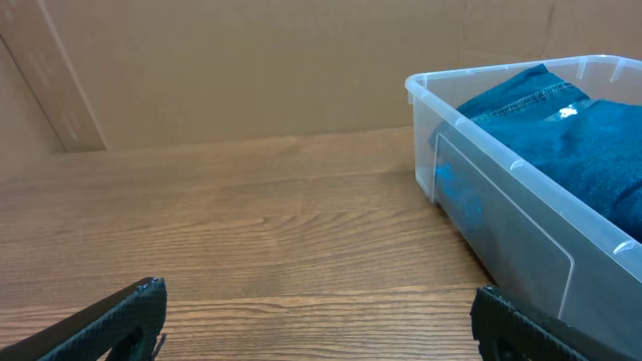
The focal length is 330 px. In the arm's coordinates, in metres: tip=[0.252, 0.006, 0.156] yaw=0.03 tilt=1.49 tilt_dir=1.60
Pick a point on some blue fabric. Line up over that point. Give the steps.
Blue fabric: pixel (578, 141)
Where the gripper would land: below the image
Offset right in the image ≈ 0.226 m
Offset up in the image ≈ 0.200 m
Image right, in the arm's axes = (cos(yaw), sin(yaw)) = (cos(0.03), sin(0.03)) = (1.000, 0.030)
Image up, in the arm's axes = (-sin(yaw), cos(yaw)) = (-0.030, 1.000)
Move = offset right × image right + offset up × image up = 0.226 × (1.000, 0.030) + 0.200 × (-0.030, 1.000) = (0.220, 0.207) m
Goal = tip + move = (0.252, 0.006) + (0.220, 0.207) = (0.472, 0.213) m
Distance to move = √(0.220² + 0.207²) = 0.302 m
Lined up before the move (within 0.02 m)? 0.302 ≥ 0.02, so no
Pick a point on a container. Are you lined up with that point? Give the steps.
Container: pixel (556, 254)
Where the gripper would land: below the image
Offset right in the image ≈ 0.138 m
Offset up in the image ≈ 0.081 m
Image right, in the arm's axes = (cos(yaw), sin(yaw)) = (cos(0.03), sin(0.03)) = (1.000, 0.030)
Image up, in the arm's axes = (-sin(yaw), cos(yaw)) = (-0.030, 1.000)
Move = offset right × image right + offset up × image up = 0.138 × (1.000, 0.030) + 0.081 × (-0.030, 1.000) = (0.136, 0.085) m
Goal = tip + move = (0.252, 0.006) + (0.136, 0.085) = (0.388, 0.091) m
Distance to move = √(0.136² + 0.085²) = 0.160 m
Lined up (within 0.02 m)? 0.160 ≥ 0.02, so no
